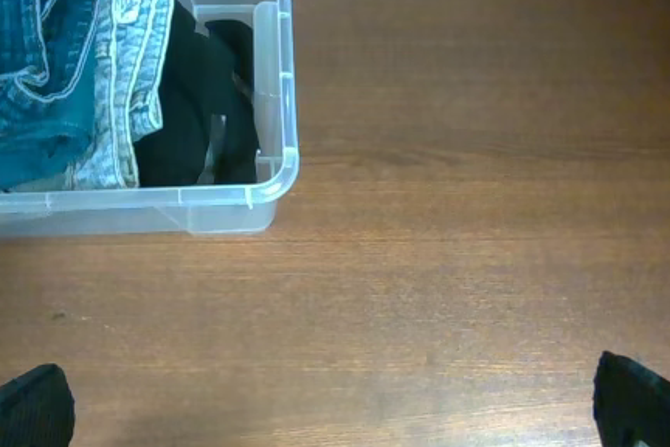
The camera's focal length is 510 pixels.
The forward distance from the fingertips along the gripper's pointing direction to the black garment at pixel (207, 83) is 322 millimetres.
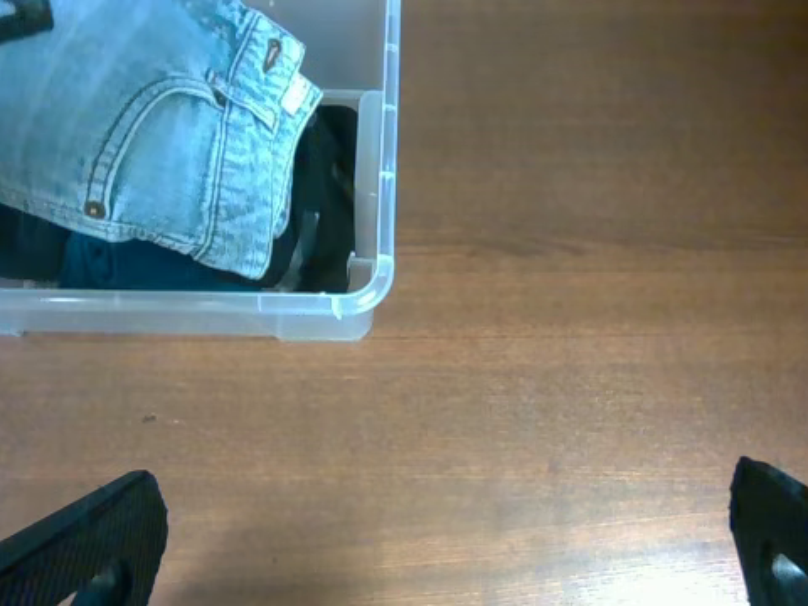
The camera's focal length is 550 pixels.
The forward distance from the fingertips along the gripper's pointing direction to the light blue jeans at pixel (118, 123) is 245 millimetres.
